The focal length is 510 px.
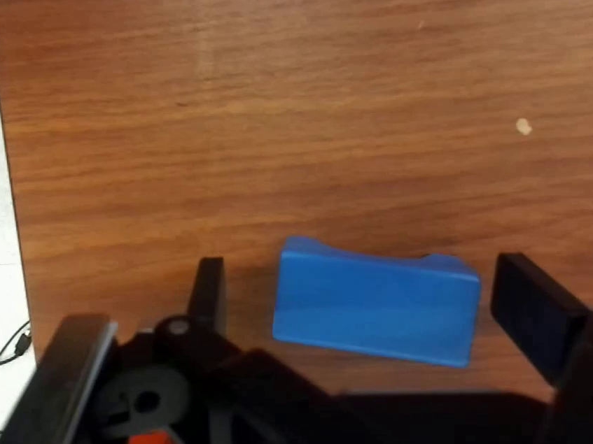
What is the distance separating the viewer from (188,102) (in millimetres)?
199

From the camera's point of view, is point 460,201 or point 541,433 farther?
point 460,201

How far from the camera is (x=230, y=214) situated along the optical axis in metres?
0.20

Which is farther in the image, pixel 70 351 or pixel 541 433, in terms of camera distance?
pixel 70 351

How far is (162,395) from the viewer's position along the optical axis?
11.3 cm

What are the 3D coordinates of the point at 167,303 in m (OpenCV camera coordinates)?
(-0.053, 0.034, 0.211)

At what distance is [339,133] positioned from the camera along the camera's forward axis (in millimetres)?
196

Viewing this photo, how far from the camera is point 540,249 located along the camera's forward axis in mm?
194

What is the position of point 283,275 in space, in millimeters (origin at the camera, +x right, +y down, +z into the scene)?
(-5, 18, 175)

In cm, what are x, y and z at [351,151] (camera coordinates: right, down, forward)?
(2.1, -2.7, 19.6)

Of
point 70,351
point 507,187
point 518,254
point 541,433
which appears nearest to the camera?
point 541,433

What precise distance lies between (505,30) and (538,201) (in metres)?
0.06

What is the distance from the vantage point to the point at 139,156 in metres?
0.20

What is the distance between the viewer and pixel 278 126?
197mm

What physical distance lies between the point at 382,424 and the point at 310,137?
5.15 inches

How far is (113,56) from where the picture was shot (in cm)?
19.9

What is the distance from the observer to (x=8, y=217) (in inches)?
40.33

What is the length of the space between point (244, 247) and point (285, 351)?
0.05m

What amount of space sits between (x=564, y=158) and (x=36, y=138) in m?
0.20

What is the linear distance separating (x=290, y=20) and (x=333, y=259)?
91 mm

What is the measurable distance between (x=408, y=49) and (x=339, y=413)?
0.484ft

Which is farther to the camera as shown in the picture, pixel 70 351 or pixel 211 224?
pixel 211 224

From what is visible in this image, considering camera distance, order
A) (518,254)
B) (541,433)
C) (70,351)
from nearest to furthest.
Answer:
(541,433) < (70,351) < (518,254)
